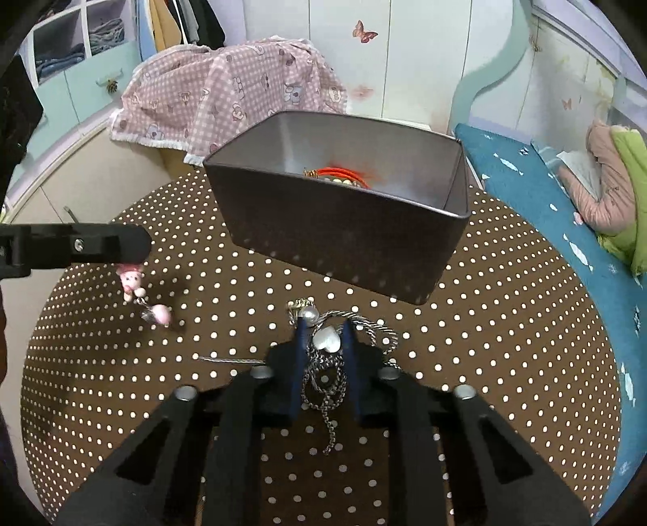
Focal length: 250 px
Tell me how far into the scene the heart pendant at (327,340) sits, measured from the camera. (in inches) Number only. 4.7
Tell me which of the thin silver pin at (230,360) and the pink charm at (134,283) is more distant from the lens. thin silver pin
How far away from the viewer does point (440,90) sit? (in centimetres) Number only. 95.9
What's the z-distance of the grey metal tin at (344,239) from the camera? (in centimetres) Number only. 12.3
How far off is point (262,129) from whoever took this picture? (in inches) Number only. 6.4
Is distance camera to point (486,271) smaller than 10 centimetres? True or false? false
